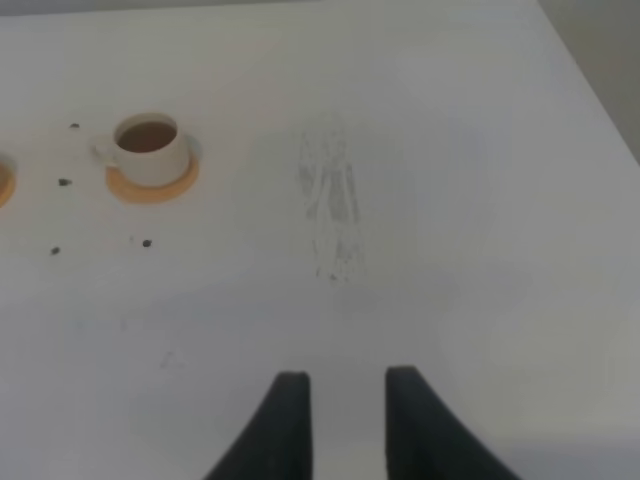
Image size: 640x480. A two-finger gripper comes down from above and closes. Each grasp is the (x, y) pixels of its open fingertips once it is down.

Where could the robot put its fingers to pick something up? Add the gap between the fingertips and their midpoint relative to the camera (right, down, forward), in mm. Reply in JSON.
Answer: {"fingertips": [[105, 186], [208, 157]], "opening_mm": 81, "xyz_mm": [-125, -57, 473]}

